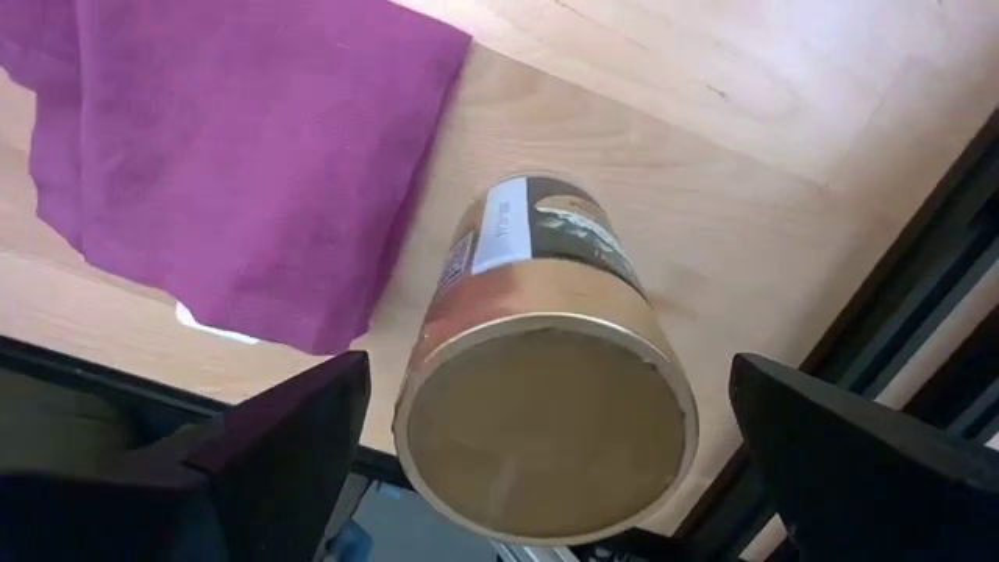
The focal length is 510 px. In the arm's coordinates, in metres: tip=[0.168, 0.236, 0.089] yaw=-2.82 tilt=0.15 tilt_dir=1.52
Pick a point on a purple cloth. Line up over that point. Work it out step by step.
Purple cloth: at (234, 149)
Spot straight below the gripper: (550, 369)
Offset right in the picture ~ -0.096 m
Offset up in the picture ~ 0.031 m
Picture right, in the arm's axes = (cos(yaw), sin(yaw)) = (cos(-2.82), sin(-2.82)) = (-0.949, -0.316)
Picture up, in the arm's axes = (-sin(yaw), cos(yaw)) = (0.316, -0.949)
Move = offset right * picture right + offset up * picture up = -0.096 * (-0.949, -0.316) + 0.031 * (0.316, -0.949) = (0.101, 0.001) m
Goal = tip + move = (0.168, 0.236) + (0.101, 0.001) = (0.269, 0.237) m
Distance to move = sqrt(0.101**2 + 0.001**2) = 0.101 m
Lined up before moving (within 0.02 m)? 0.101 >= 0.02, so no
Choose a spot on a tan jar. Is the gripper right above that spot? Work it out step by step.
Tan jar: at (539, 369)
Spot straight below the gripper: (550, 369)
Offset right in the picture ~ -0.003 m
Offset up in the picture ~ 0.011 m
Picture right, in the arm's axes = (cos(yaw), sin(yaw)) = (cos(-2.82), sin(-2.82)) = (-0.949, -0.316)
Picture up, in the arm's axes = (-sin(yaw), cos(yaw)) = (0.316, -0.949)
Move = offset right * picture right + offset up * picture up = -0.003 * (-0.949, -0.316) + 0.011 * (0.316, -0.949) = (0.006, -0.009) m
Goal = tip + move = (0.168, 0.236) + (0.006, -0.009) = (0.174, 0.227) m
Distance to move = sqrt(0.006**2 + (-0.009)**2) = 0.011 m
Lined up (within 0.02 m)? 0.011 < 0.02, so yes
